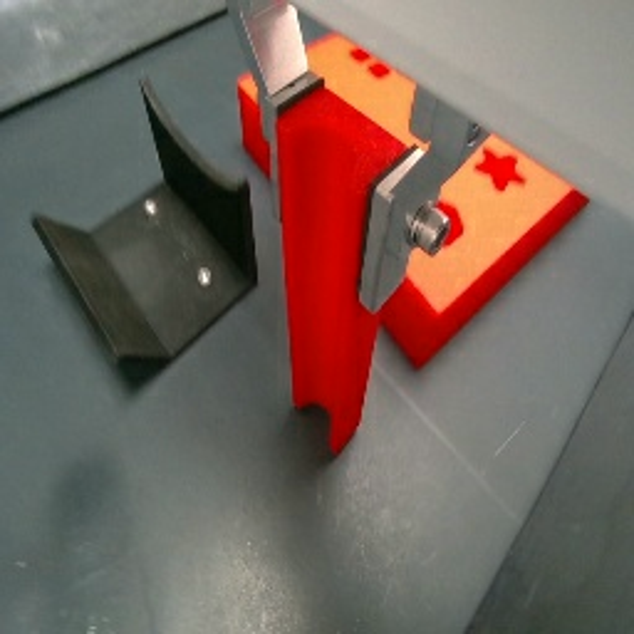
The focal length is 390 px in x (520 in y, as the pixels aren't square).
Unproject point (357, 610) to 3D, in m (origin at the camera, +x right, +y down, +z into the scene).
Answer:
(0.025, 0.115, 0.202)

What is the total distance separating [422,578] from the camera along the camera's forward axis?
0.210 metres

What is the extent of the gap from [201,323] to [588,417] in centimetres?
25.6

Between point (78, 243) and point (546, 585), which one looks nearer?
point (546, 585)

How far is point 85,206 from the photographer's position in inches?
12.92

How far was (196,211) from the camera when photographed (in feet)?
1.012

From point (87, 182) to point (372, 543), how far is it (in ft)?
1.060

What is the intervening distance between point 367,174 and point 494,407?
0.189m

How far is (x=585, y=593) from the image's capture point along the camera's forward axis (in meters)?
0.176

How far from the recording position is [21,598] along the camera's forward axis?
0.655 feet

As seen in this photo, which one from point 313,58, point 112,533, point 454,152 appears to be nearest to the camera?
point 454,152

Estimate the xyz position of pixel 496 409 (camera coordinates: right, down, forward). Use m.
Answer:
(0.124, 0.045, 0.256)

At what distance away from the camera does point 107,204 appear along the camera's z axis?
0.330m

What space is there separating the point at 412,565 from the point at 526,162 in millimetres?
234

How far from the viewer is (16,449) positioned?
9.21 inches

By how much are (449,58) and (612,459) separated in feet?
0.746

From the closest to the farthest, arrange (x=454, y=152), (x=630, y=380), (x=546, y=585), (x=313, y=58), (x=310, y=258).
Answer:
1. (x=454, y=152)
2. (x=310, y=258)
3. (x=546, y=585)
4. (x=630, y=380)
5. (x=313, y=58)

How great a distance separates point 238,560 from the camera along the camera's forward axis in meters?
0.211

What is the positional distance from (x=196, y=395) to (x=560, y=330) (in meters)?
0.264

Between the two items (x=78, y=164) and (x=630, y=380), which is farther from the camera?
(x=78, y=164)

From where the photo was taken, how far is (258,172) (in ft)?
1.159

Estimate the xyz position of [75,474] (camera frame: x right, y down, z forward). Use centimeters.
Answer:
(-13.9, 6.9, 22.9)
